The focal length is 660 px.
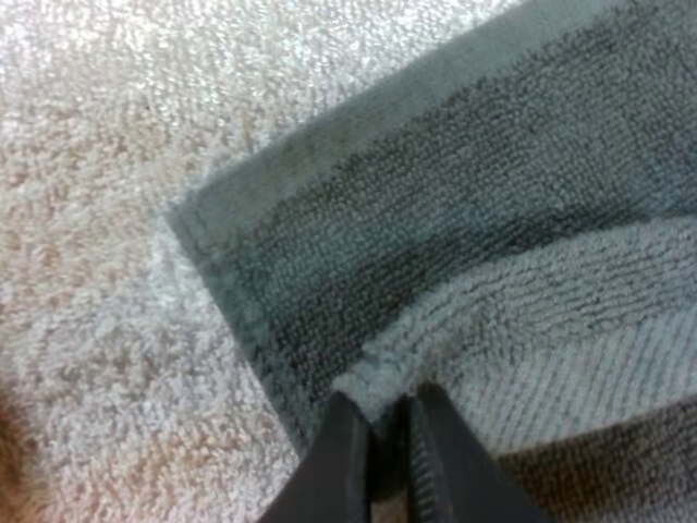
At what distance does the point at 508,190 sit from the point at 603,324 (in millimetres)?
30

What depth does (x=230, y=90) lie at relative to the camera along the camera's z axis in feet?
0.523

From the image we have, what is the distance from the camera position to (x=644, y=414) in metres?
0.112

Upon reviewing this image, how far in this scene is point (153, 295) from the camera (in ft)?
0.517

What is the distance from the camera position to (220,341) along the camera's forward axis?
0.160m

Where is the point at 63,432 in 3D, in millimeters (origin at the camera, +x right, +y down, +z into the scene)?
(-69, 37, 155)

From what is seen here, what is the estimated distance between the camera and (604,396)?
0.109 meters

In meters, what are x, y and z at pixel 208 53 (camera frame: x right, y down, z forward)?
(-0.037, -0.052, 0.159)

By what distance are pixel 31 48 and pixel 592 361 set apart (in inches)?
5.48

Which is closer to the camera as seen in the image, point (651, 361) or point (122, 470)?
point (651, 361)

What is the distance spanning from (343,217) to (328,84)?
2.14 inches

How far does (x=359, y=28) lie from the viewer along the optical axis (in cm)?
16.3

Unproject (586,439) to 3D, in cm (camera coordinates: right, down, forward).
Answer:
(3.7, 2.8, 11.1)

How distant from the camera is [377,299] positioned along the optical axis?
0.121m

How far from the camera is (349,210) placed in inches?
4.81

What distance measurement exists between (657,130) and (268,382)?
0.088 metres

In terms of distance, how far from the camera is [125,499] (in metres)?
0.157

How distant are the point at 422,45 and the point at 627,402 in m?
0.100

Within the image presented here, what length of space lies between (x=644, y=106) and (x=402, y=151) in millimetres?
47

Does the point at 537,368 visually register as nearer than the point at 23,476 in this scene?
Yes

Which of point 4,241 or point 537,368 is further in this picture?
point 4,241
